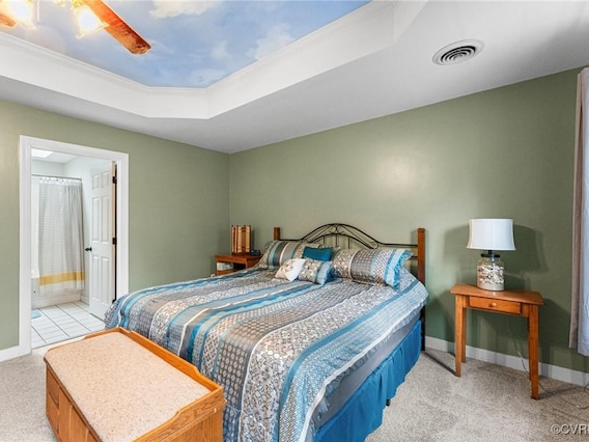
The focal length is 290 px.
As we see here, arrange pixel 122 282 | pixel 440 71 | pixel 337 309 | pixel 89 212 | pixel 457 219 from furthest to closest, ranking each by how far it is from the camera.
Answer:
pixel 89 212
pixel 122 282
pixel 457 219
pixel 440 71
pixel 337 309

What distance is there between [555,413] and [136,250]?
430 centimetres

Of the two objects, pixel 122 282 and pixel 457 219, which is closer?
pixel 457 219

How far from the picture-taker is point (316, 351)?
1442mm

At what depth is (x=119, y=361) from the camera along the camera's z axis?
1.58 metres

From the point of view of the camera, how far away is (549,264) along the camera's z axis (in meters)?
2.51

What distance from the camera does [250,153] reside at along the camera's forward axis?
15.4 feet

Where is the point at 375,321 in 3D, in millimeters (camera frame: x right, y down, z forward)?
(539, 667, 1953)

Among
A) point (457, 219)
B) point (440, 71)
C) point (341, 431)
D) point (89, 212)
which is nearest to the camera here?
point (341, 431)

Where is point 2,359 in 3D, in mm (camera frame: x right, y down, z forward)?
(-2823, 1338, 2697)

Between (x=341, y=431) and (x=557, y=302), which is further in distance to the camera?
(x=557, y=302)

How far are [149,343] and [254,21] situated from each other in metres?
2.38

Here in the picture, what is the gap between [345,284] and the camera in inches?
109

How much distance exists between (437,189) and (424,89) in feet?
3.20

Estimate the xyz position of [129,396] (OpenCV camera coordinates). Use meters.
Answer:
(-0.75, 0.80, 1.29)

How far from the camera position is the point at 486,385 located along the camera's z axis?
2.35 metres

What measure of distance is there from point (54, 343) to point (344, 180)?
3.81 meters

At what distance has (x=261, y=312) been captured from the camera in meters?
1.90

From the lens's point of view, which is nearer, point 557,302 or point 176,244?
point 557,302

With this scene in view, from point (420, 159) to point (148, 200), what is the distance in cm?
342

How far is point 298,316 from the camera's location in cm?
184

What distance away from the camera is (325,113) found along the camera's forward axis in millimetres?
3251

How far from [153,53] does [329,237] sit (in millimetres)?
2724
